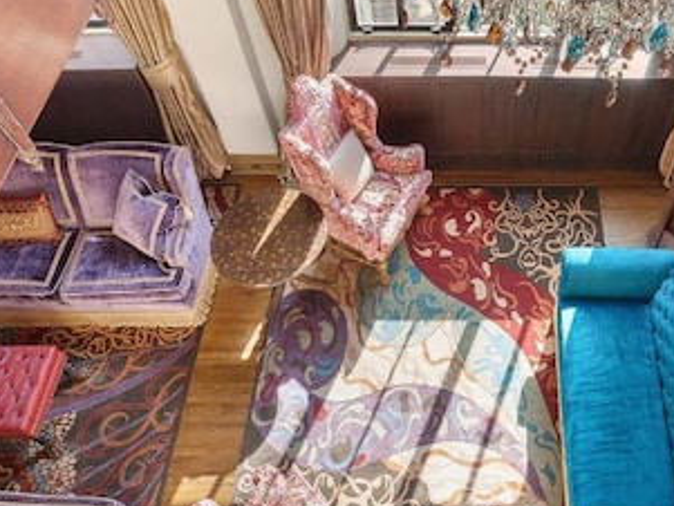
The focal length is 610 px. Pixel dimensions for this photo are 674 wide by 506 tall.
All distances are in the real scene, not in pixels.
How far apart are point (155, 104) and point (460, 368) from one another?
2465 millimetres

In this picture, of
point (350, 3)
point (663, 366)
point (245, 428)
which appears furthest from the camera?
point (350, 3)

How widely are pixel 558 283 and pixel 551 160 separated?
51.5 inches

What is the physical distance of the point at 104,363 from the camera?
378 centimetres

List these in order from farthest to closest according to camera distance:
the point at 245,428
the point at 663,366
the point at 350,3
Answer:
the point at 350,3, the point at 245,428, the point at 663,366

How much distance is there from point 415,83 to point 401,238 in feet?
3.15

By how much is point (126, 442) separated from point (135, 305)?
735 mm

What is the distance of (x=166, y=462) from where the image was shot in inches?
131

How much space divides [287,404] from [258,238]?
93cm

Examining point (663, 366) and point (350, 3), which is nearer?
point (663, 366)

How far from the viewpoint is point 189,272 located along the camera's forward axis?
364cm

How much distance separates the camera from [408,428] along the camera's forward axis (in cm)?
320

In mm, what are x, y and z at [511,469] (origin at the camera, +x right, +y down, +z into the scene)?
(883, 1099, 2939)

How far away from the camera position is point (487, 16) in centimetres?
193

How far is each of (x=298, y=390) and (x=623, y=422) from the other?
174 cm

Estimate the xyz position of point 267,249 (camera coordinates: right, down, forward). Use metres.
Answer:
(-0.34, -0.01, 3.55)

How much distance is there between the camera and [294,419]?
335cm

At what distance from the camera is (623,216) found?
385 centimetres

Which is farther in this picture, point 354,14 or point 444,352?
point 354,14

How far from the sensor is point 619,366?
274 cm

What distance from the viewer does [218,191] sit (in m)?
4.49

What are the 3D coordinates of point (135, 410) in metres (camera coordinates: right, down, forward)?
(-1.02, 0.85, 3.55)

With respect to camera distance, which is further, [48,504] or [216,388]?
[216,388]
